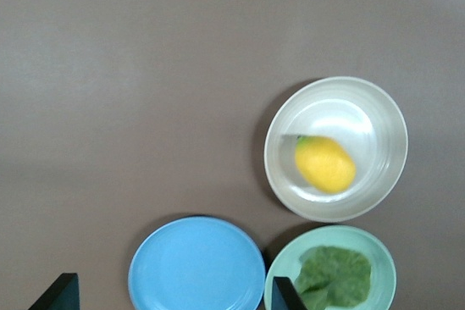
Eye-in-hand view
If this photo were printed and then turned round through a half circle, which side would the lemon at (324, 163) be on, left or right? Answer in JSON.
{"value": "left"}
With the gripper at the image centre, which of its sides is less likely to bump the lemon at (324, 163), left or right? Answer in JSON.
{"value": "left"}
